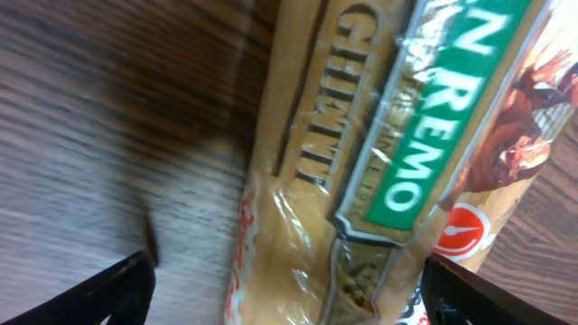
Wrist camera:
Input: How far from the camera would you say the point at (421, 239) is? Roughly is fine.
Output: ~81mm.
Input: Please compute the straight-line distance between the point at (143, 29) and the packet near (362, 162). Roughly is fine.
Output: ~63mm.
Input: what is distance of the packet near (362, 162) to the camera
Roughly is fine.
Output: ~69mm.
